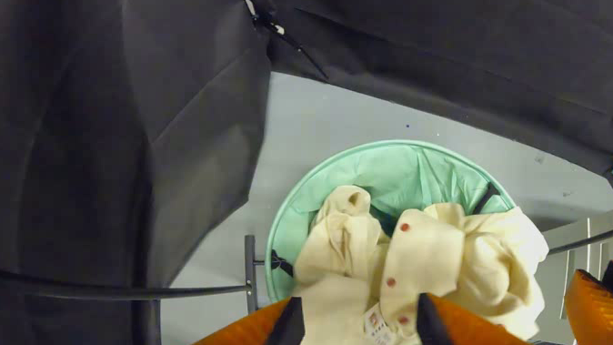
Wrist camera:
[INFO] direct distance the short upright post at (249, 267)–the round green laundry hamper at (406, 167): 523mm
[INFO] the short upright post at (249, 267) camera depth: 750mm
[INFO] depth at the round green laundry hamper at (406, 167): 483mm
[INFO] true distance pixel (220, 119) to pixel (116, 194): 367mm
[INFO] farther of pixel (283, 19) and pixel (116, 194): pixel (283, 19)
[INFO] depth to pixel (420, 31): 648mm
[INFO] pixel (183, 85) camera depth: 660mm
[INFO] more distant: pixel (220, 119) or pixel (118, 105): pixel (220, 119)
